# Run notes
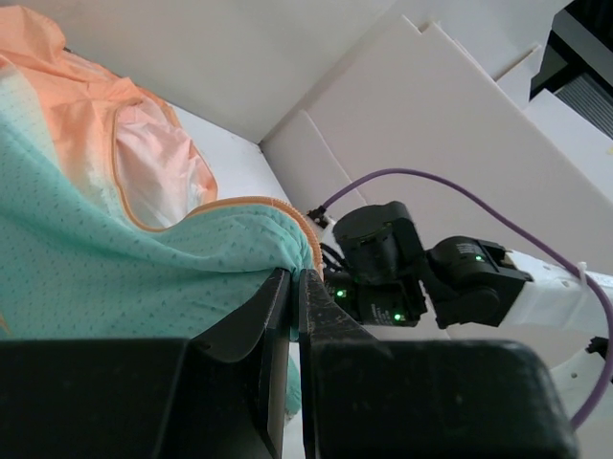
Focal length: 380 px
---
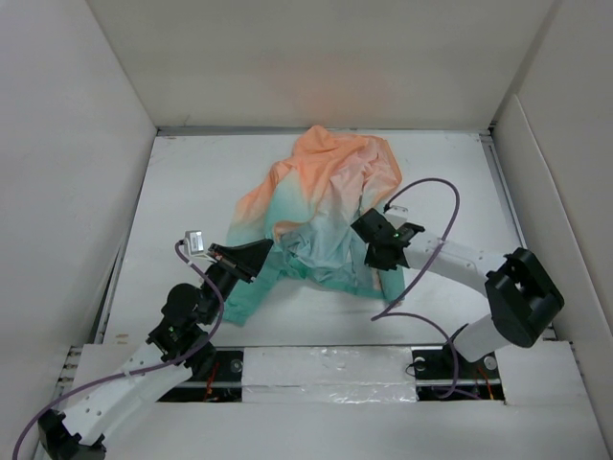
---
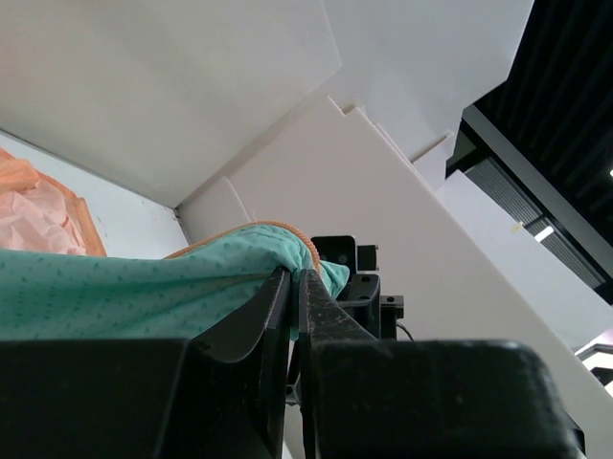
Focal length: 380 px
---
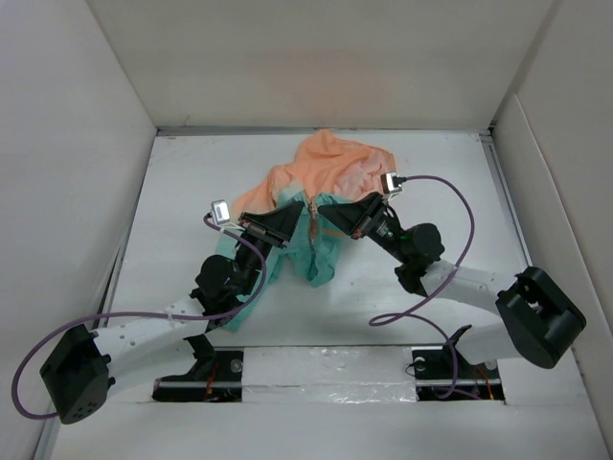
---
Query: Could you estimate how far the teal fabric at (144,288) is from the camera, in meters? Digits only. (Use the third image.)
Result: 0.149
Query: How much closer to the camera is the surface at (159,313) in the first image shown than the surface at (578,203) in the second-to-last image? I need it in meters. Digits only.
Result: 3.248
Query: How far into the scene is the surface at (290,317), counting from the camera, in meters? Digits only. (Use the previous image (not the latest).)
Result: 0.131
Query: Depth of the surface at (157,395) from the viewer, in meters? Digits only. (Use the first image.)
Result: 0.032
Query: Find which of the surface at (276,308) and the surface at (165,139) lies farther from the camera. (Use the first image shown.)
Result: surface at (165,139)
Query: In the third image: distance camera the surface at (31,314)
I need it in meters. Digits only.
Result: 0.150
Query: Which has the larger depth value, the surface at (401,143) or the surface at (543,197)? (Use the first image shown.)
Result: surface at (401,143)
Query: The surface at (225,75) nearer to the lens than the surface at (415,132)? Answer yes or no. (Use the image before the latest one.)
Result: Yes
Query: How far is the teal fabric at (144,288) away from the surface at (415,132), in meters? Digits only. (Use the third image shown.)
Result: 1.391
